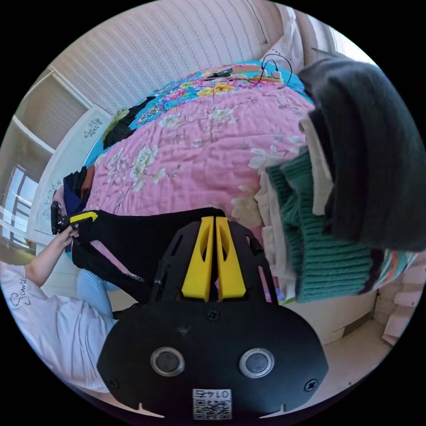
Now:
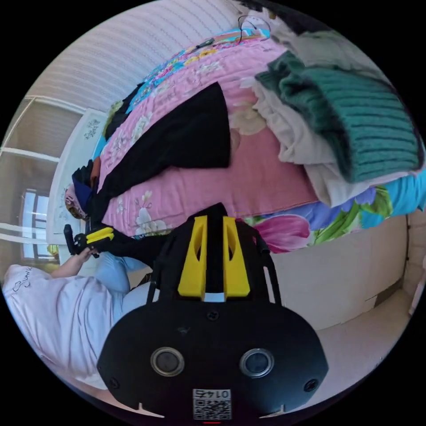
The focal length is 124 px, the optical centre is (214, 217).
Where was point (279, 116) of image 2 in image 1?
[273, 233]
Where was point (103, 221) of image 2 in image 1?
[92, 242]
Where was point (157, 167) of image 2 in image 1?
[161, 226]
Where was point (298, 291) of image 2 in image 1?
hidden
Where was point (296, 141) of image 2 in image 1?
[276, 267]
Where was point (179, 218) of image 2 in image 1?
hidden
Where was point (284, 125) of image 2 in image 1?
[273, 246]
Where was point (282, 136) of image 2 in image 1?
[269, 253]
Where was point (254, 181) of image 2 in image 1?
hidden
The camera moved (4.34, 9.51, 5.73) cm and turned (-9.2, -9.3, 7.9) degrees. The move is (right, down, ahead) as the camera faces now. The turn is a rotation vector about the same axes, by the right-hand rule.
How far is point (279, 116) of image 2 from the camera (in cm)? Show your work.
Match in image 1: (273, 233)
Lens distortion: too large to triangulate
Depth ≈ 9.9 cm
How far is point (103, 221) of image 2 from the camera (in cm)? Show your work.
Match in image 1: (92, 242)
Lens distortion: too large to triangulate
Depth ≈ 43.9 cm
